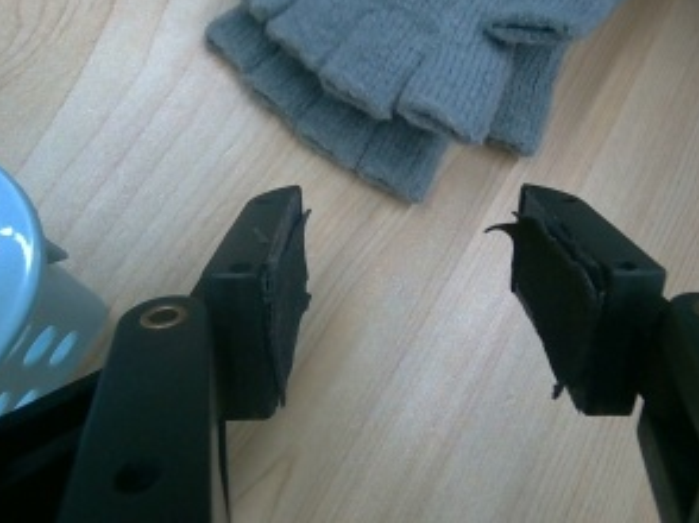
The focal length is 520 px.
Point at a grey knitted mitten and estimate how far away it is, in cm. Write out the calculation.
Location: (391, 150)
Opposite edges: (208, 35), (433, 177)
Span in pixels = sqrt((433 - 208)^2 + (177 - 35)^2) = 266 px
True span ≈ 8.9 cm
Distance = focal length * true span / span in pixels = 520 * 8.9 / 266 = 17.4 cm
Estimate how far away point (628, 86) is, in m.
0.21
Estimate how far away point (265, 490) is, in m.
0.14
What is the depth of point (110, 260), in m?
0.15
